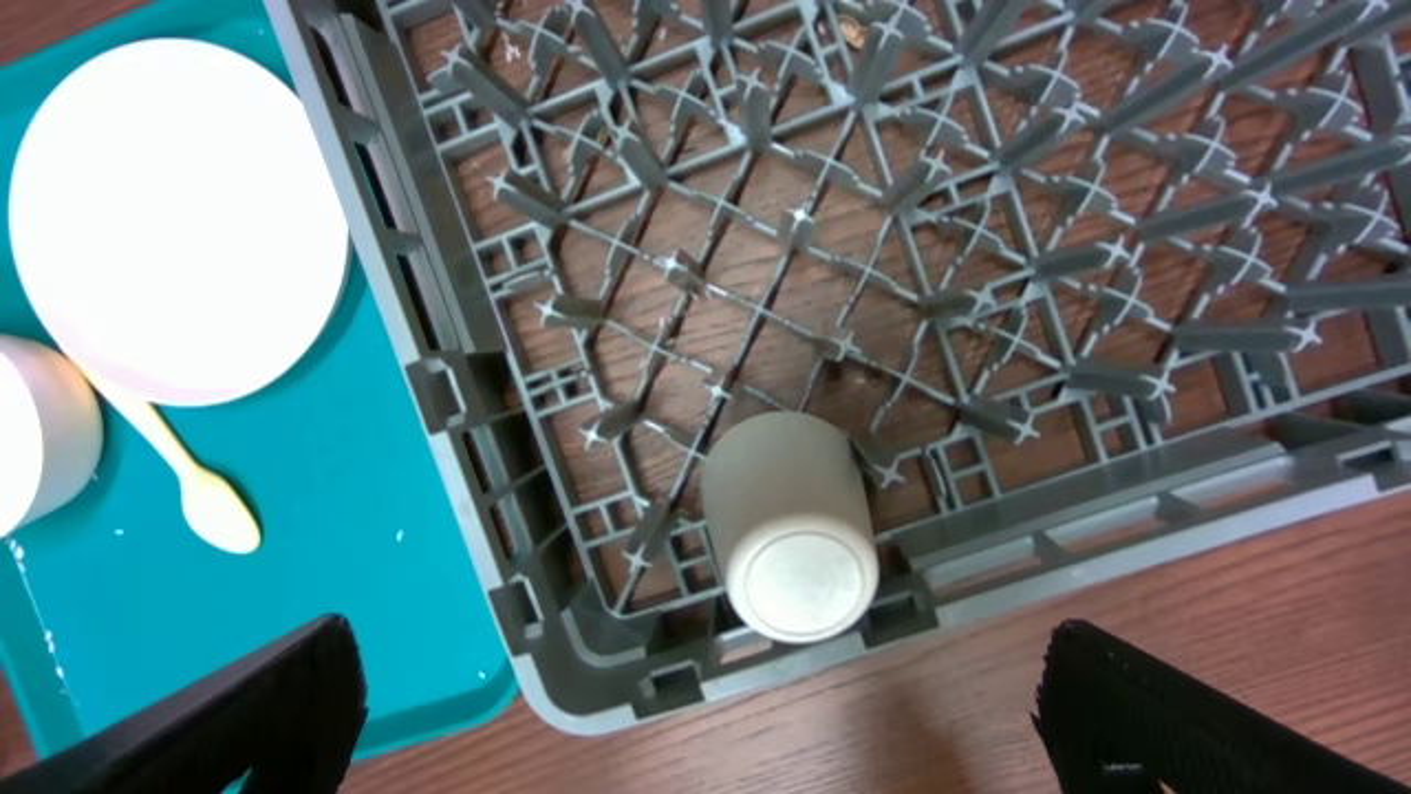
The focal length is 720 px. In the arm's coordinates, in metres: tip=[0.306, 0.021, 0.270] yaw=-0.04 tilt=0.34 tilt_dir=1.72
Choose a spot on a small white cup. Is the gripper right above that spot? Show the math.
Small white cup: at (792, 530)
Going straight down, the gripper lands at: (736, 409)
Error right in the picture: about 0.022 m
Error up in the picture: about -0.027 m
Picture right, in the arm's axes = (cos(yaw), sin(yaw)) = (cos(-0.04), sin(-0.04)) = (0.999, -0.040)
Picture up, in the arm's axes = (-sin(yaw), cos(yaw)) = (0.040, 0.999)
Move = error right * picture right + error up * picture up = 0.022 * (0.999, -0.040) + (-0.027) * (0.040, 0.999) = (0.021, -0.028) m
Goal = tip + move = (0.306, 0.021) + (0.021, -0.028) = (0.327, -0.007) m
Distance to move = sqrt(0.021^2 + (-0.028)^2) = 0.035 m
Lined up (within 0.02 m)? 0.035 >= 0.02, so no
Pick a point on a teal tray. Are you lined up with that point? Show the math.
Teal tray: at (334, 530)
Going straight down, the gripper lands at: (736, 409)
Error right in the picture: about -0.222 m
Error up in the picture: about -0.073 m
Picture right, in the arm's axes = (cos(yaw), sin(yaw)) = (cos(-0.04), sin(-0.04)) = (0.999, -0.040)
Picture up, in the arm's axes = (-sin(yaw), cos(yaw)) = (0.040, 0.999)
Move = error right * picture right + error up * picture up = -0.222 * (0.999, -0.040) + (-0.073) * (0.040, 0.999) = (-0.225, -0.064) m
Goal = tip + move = (0.306, 0.021) + (-0.225, -0.064) = (0.081, -0.043) m
Distance to move = sqrt((-0.225)^2 + (-0.064)^2) = 0.234 m
Lined up (within 0.02 m)? 0.234 >= 0.02, so no
